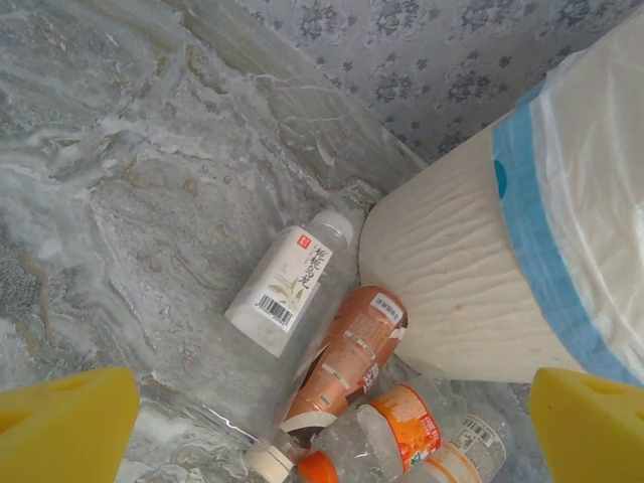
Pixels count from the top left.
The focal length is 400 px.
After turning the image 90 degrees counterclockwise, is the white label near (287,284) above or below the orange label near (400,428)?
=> Below
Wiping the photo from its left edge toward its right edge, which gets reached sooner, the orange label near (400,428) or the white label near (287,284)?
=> The white label
